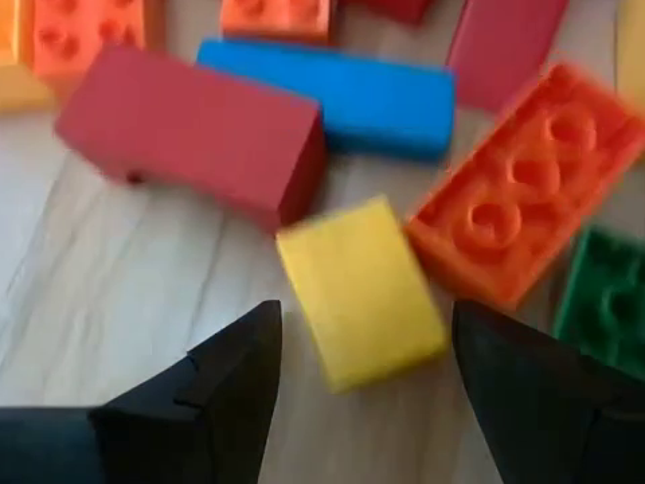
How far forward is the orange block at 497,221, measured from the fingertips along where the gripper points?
0.3 in.
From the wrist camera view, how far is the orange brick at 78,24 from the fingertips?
4.6 in.
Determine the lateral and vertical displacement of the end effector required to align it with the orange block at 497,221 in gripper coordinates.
1.3 in to the right, then 1.0 in up.
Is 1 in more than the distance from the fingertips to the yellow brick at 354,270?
Yes.
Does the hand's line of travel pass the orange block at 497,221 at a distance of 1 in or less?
No.
